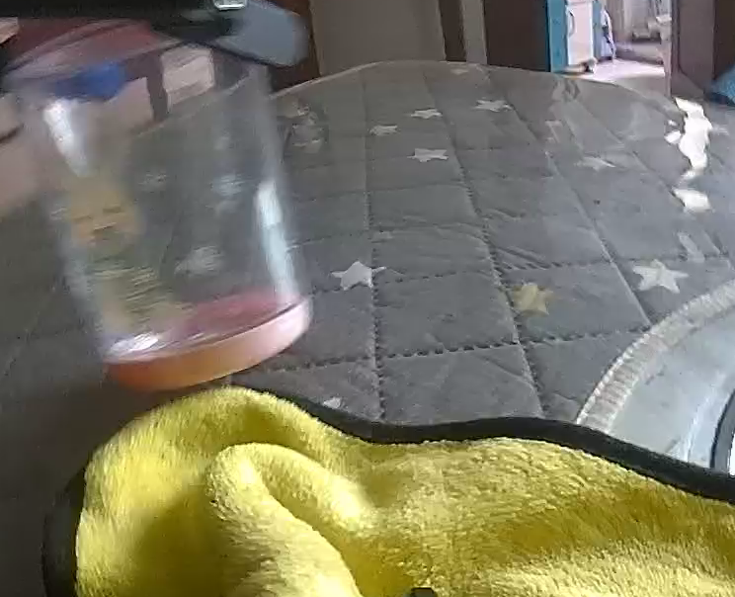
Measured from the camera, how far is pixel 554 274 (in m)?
0.35

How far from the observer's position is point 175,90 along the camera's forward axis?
0.22 meters

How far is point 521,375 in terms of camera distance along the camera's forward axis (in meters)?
0.28

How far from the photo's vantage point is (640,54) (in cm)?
383.1

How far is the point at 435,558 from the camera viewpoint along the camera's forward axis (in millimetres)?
192

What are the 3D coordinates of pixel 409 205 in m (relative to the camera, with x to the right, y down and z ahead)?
(0.025, -0.055, 0.435)

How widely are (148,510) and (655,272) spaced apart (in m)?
0.26

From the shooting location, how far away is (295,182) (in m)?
0.49

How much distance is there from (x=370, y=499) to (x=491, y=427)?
4.5cm

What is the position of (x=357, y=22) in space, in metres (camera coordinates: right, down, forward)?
(-0.029, -1.127, 2.868)

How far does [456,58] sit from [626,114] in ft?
7.22

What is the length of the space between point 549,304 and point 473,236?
78mm

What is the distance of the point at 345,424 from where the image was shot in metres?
0.26

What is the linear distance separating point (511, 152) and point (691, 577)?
36.4 centimetres

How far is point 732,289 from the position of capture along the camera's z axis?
0.33 meters

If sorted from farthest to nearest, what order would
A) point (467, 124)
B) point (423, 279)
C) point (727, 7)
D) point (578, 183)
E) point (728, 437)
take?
point (727, 7), point (467, 124), point (578, 183), point (423, 279), point (728, 437)

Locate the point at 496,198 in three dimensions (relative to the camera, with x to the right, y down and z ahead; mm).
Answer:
(76, -61, 434)

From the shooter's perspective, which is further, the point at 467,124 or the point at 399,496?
the point at 467,124

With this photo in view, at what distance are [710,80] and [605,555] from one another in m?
2.74

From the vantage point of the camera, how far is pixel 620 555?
0.20 meters

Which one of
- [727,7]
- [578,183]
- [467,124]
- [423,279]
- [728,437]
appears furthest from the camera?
[727,7]

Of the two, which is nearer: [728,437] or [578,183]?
[728,437]

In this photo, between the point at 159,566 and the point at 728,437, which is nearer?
the point at 159,566
